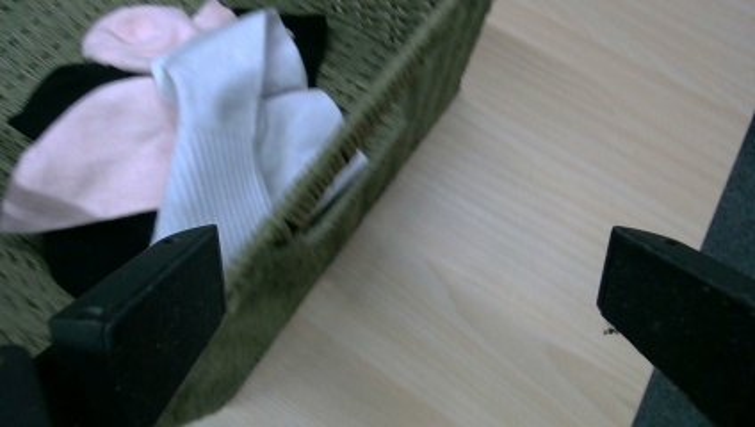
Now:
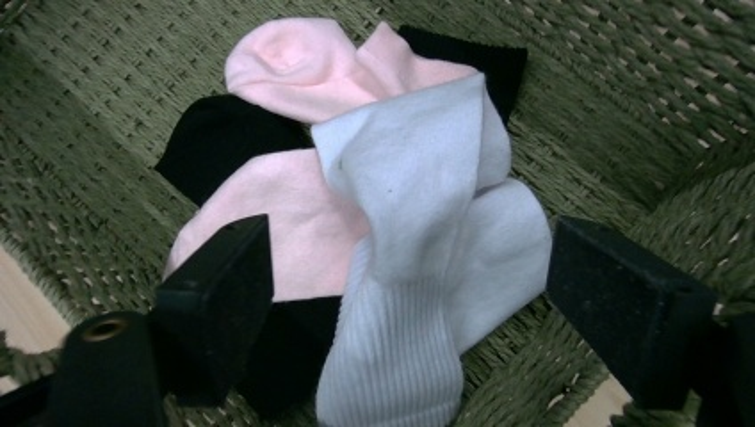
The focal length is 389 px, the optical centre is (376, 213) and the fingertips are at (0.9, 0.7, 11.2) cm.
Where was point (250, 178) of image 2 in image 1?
[94, 102]
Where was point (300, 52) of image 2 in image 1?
[150, 30]
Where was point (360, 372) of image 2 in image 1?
[180, 218]
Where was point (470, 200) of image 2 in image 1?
[264, 84]
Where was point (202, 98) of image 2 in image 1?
[61, 67]
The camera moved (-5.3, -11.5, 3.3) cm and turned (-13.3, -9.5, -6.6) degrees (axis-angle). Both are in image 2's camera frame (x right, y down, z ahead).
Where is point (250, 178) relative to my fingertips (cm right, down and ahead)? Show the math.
In image 1: (94, 102)
Lens distortion: small
With the camera's turn undone = (94, 102) rotated by (13.3, 9.5, 6.6) degrees = (179, -17)
Shift in y = -17 - 178 = -195 px
Pixels from centre = -17 - 213 = -230 px
Depth = (focal length · move down - pixels from centre · move ahead) / shift = (389 · (-11.5) - (-230) · 3.3) / (-195) = (-4473.5 - (-759)) / (-195) = -3714.5 / (-195) = 19.0 cm
Right of the camera = (x - centre x) · depth / focal length = (250 - 376) · 19.0 / 389 = -6.2 cm
Down from the camera = (y - centre y) · depth / focal length = (178 - 213) · 19.0 / 389 = -1.7 cm
From the fingertips = (right, down, depth) - fingertips = (-6.2, -1.7, 19.0) - (0.9, 0.7, 11.2) = (-7.1, -2.4, 7.8) cm
Between the fingers? no
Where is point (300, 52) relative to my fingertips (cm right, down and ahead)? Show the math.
In image 1: (150, 30)
Lens distortion: small
With the camera's turn undone = (150, 30) rotated by (13.3, 9.5, 6.6) degrees = (231, -99)
Shift in y = -99 - 52 = -151 px
Pixels from centre = -99 - 213 = -312 px
Depth = (focal length · move down - pixels from centre · move ahead) / shift = (389 · (-11.5) - (-312) · 3.3) / (-151) = (-4473.5 - (-1029.6)) / (-151) = -3443.9 / (-151) = 22.8 cm
Right of the camera = (x - centre x) · depth / focal length = (300 - 376) · 22.8 / 389 = -4.5 cm
Down from the camera = (y - centre y) · depth / focal length = (52 - 213) · 22.8 / 389 = -9.4 cm
From the fingertips = (right, down, depth) - fingertips = (-4.5, -9.4, 22.8) - (0.9, 0.7, 11.2) = (-5.4, -10.1, 11.6) cm
Between the fingers? no
